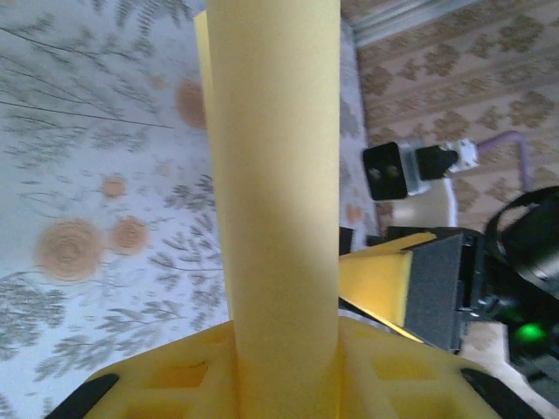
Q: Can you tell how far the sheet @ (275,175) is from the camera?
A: 5.9 centimeters
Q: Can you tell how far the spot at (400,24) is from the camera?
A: 71.4 centimeters
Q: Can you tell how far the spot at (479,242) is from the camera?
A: 18.1 centimeters
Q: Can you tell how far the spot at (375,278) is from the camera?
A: 15.6 centimeters
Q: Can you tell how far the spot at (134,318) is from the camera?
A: 25.3 centimeters
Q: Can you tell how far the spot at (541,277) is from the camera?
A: 21.9 centimeters
